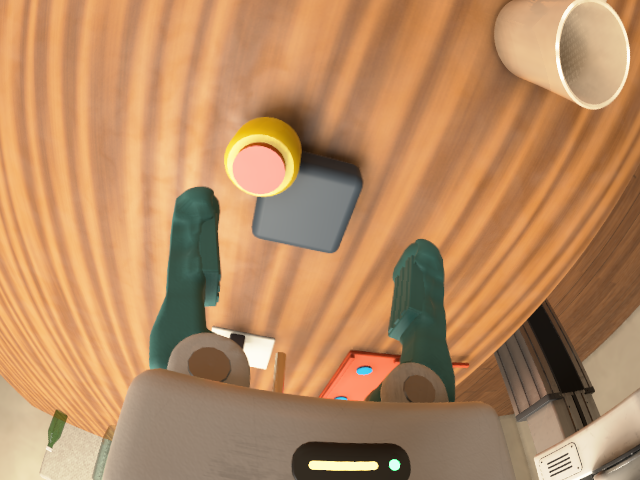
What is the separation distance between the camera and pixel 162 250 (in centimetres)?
36.1

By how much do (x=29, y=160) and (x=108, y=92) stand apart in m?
0.171

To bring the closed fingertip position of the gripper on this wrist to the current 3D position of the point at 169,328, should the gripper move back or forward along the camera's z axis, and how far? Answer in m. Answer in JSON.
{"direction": "back", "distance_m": 0.057}

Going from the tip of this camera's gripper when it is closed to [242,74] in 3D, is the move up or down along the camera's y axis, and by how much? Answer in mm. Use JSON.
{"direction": "up", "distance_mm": 141}

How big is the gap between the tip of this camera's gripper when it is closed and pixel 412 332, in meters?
0.053

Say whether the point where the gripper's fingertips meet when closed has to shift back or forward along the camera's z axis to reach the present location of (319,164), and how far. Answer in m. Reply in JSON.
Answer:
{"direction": "forward", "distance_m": 0.142}

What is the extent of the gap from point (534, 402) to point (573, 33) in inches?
26.45

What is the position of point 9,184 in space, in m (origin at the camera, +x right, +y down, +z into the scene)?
(-0.443, -0.079, 0.289)

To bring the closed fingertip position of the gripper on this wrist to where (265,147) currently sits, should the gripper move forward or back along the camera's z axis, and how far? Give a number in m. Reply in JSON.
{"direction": "forward", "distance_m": 0.092}

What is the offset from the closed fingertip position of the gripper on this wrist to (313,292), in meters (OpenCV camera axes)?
(-0.006, 0.070, 0.281)

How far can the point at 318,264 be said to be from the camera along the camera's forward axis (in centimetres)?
37.4

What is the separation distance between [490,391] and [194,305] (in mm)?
3257

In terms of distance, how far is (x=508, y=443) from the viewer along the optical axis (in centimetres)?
272.8

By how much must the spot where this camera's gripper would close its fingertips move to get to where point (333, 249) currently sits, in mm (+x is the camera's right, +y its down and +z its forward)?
(16, 11, 186)

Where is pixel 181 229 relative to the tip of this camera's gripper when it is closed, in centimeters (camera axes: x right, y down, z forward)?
(-4.1, -0.1, -3.1)

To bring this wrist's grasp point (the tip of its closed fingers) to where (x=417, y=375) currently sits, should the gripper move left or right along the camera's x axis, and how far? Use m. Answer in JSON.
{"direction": "right", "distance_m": 0.027}

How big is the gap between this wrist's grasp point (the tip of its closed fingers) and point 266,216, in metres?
0.169

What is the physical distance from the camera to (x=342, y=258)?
0.368 metres

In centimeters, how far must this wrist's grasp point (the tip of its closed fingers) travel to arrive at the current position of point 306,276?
26.7

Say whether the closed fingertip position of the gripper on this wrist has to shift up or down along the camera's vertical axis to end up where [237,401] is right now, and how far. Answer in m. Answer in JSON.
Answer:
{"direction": "down", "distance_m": 0.027}
